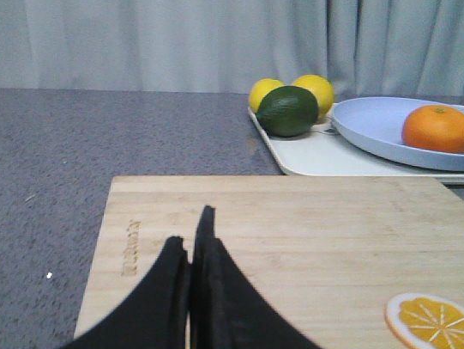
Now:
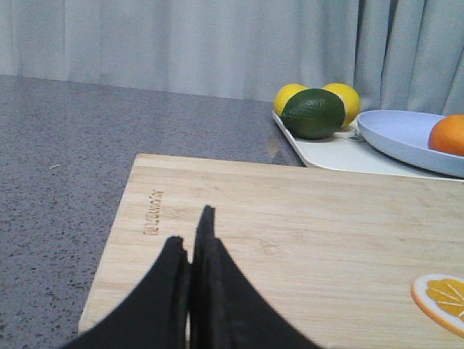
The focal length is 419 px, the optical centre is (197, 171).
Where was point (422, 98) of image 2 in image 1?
[396, 77]
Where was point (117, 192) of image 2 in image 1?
[96, 221]
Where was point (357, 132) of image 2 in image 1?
[332, 124]
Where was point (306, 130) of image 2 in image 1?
[281, 129]
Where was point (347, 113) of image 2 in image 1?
[321, 106]
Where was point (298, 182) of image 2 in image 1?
[275, 194]
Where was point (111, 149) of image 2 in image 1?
[88, 168]
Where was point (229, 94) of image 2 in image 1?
[204, 88]
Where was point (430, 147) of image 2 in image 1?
[403, 140]
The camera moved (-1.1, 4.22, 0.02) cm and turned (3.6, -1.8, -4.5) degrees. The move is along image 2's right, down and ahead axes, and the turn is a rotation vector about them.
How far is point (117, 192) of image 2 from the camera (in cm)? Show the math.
Match in image 1: (96, 221)
Lens distortion: small
Corrected for the turn = (96, 221) rotated by (-3.6, 1.8, 4.5) degrees = (104, 240)
Disparity in y = 240 - 192 = 48 px
Pixels from centre = 240 - 171 = 69 px
Depth = (focal length * move down - pixels from centre * move ahead) / disparity = (419 * 4.22 - 69 * 0.02) / 48 = (1768.18 - 1.38) / 48 = 1766.8 / 48 = 36.8 cm
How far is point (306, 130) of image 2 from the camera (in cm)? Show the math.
Match in image 1: (281, 129)
Lens distortion: small
Corrected for the turn = (281, 129) rotated by (-3.6, 1.8, 4.5) degrees = (296, 162)
Disparity in y = 162 - 130 = 32 px
Pixels from centre = 162 - 171 = -9 px
Depth = (focal length * move down - pixels from centre * move ahead) / disparity = (419 * 4.22 - (-9) * 0.02) / 32 = (1768.18 - (-0.18)) / 32 = 1768.36 / 32 = 55.3 cm
